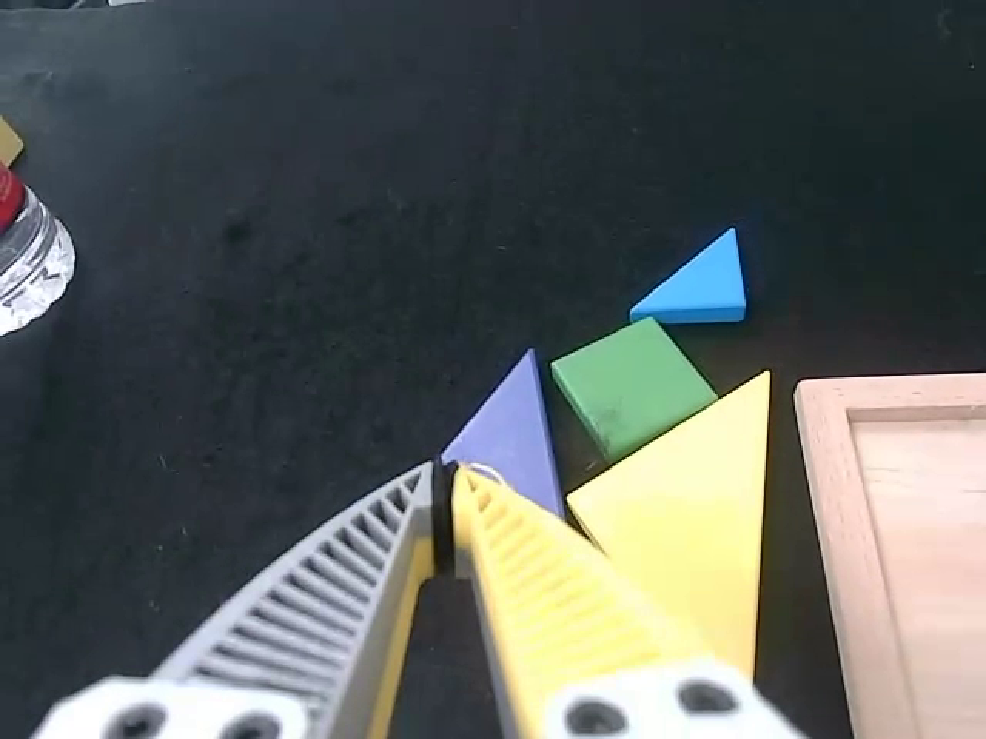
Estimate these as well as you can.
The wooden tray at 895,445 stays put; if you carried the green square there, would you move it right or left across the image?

right

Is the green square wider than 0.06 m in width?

no

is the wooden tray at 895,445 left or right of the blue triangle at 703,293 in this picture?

right

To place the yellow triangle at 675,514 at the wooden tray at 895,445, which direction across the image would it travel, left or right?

right

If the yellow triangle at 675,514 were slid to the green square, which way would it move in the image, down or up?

up

